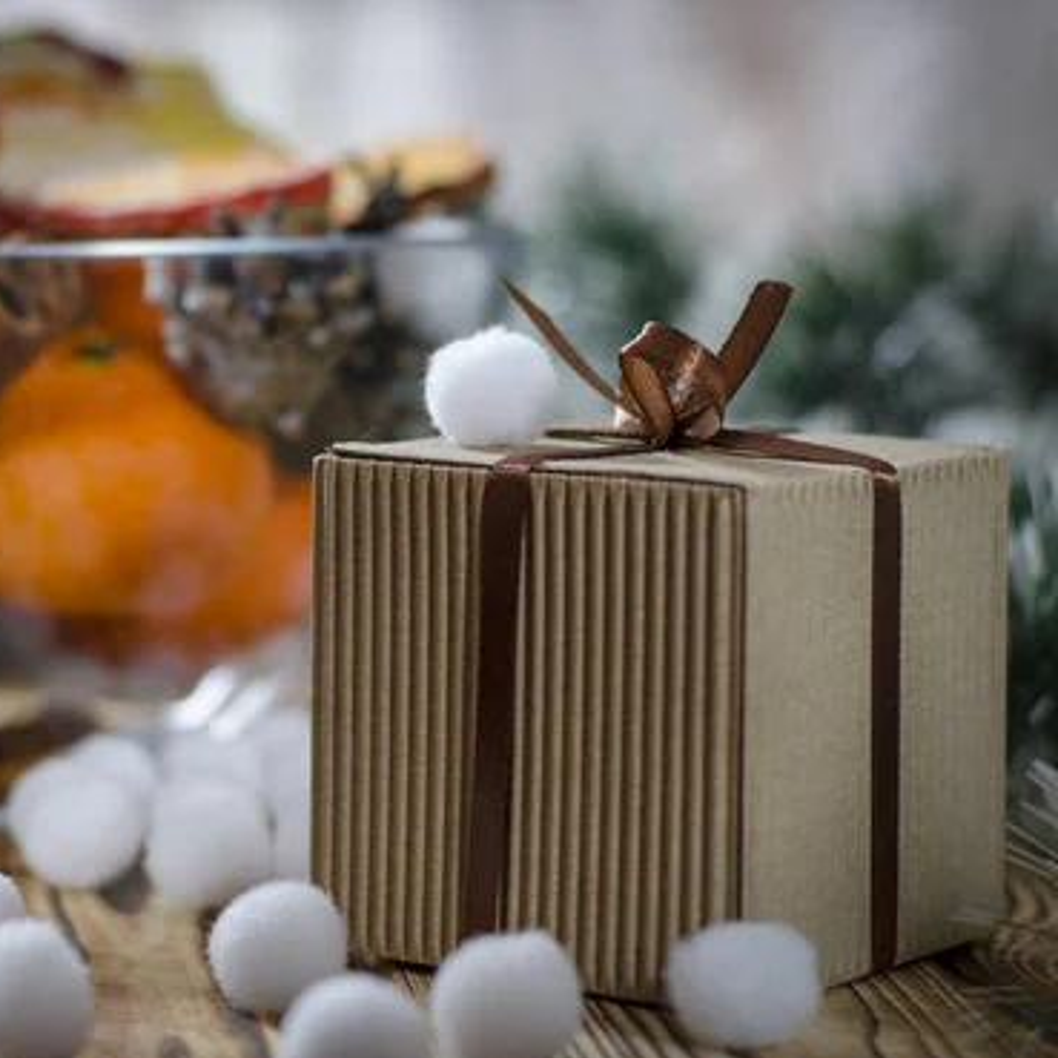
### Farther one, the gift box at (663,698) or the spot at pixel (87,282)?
the spot at pixel (87,282)

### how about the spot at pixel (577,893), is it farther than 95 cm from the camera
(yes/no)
no

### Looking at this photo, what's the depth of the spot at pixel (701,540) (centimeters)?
53 cm

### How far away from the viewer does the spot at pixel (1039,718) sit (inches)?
25 in

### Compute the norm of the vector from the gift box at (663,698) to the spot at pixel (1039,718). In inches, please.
5 in

